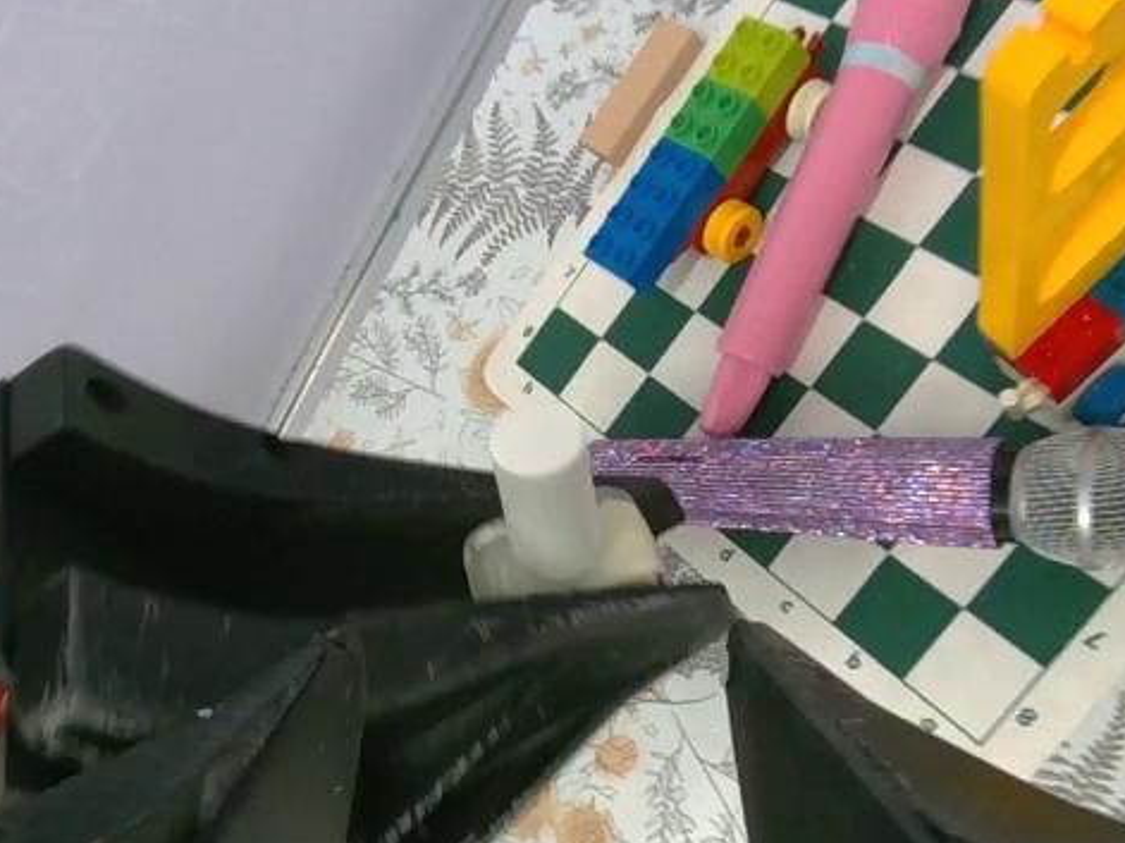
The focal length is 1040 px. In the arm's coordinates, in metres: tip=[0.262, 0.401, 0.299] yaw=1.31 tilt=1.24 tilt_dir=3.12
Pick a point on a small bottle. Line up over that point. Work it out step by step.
Small bottle: at (569, 543)
Spot straight below the gripper: (990, 755)
Gap right in the picture: about -0.009 m
Gap up in the picture: about 0.022 m
Picture right, in the arm's axes = (cos(yaw), sin(yaw)) = (cos(1.31), sin(1.31)) = (0.258, 0.966)
Picture up, in the arm's axes = (-sin(yaw), cos(yaw)) = (-0.966, 0.258)
Move = gap right * picture right + gap up * picture up = -0.009 * (0.258, 0.966) + 0.022 * (-0.966, 0.258) = (-0.024, -0.003) m
Target = tip + move = (0.262, 0.401) + (-0.024, -0.003) = (0.238, 0.398) m
Distance to move = sqrt((-0.024)^2 + (-0.003)^2) = 0.024 m
Already lined up (within 0.02 m)? 0.024 >= 0.02, so no
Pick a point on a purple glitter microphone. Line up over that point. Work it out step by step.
Purple glitter microphone: at (1083, 495)
Spot straight below the gripper: (990, 755)
Gap right in the picture: about 0.049 m
Gap up in the picture: about 0.078 m
Picture right, in the arm's axes = (cos(yaw), sin(yaw)) = (cos(1.31), sin(1.31)) = (0.258, 0.966)
Picture up, in the arm's axes = (-sin(yaw), cos(yaw)) = (-0.966, 0.258)
Move = gap right * picture right + gap up * picture up = 0.049 * (0.258, 0.966) + 0.078 * (-0.966, 0.258) = (-0.063, 0.067) m
Target = tip + move = (0.262, 0.401) + (-0.063, 0.067) = (0.199, 0.468) m
Distance to move = sqrt((-0.063)^2 + 0.067^2) = 0.092 m
Already lined up (within 0.02 m)? 0.092 >= 0.02, so no
